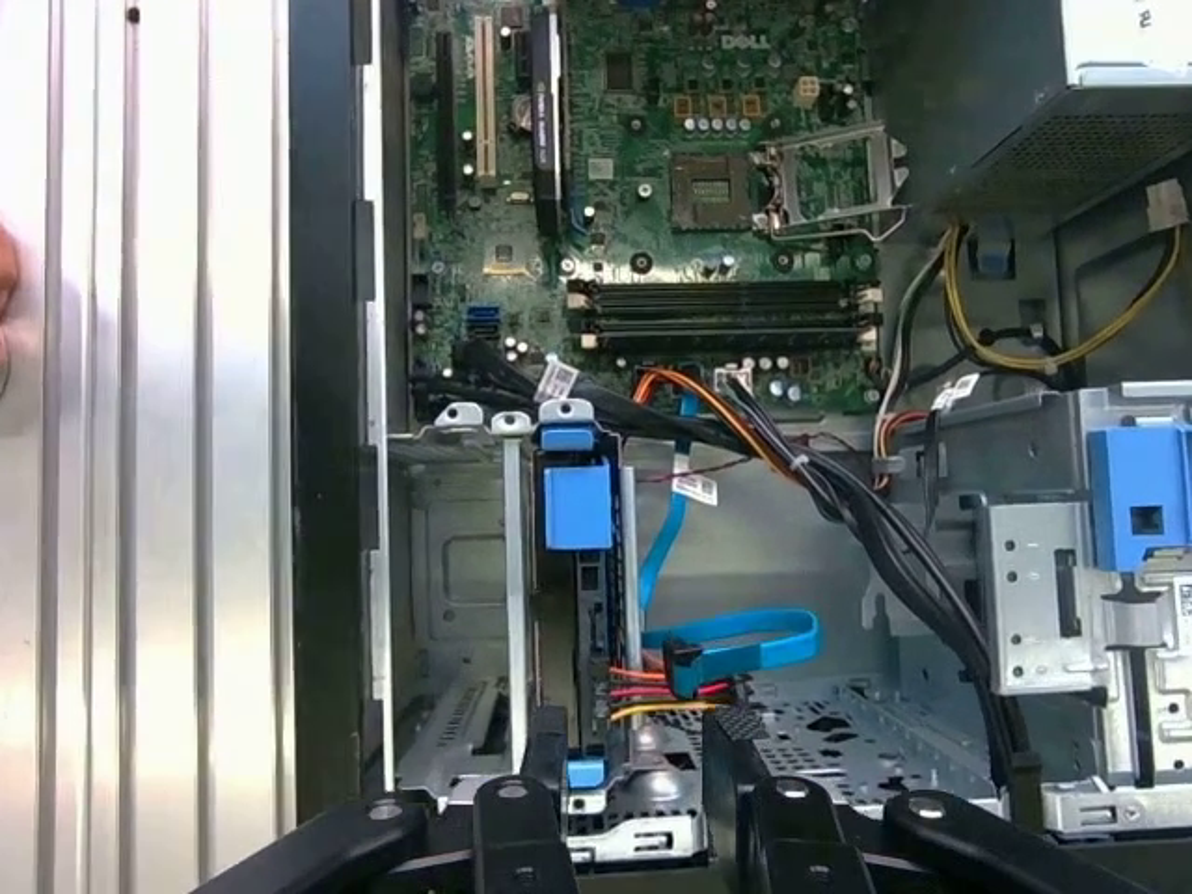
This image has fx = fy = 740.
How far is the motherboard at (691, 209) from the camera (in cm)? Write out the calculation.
Real span ≈ 24.5 cm
Edges: (412, 209), (894, 209)
Apparent span = 894 − 412 = 482 px
Depth = focal length × real span ÷ apparent span = 740 × 24.5 ÷ 482 = 37.6 cm
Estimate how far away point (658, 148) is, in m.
0.390
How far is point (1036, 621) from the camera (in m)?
0.235
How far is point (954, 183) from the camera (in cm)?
32.9
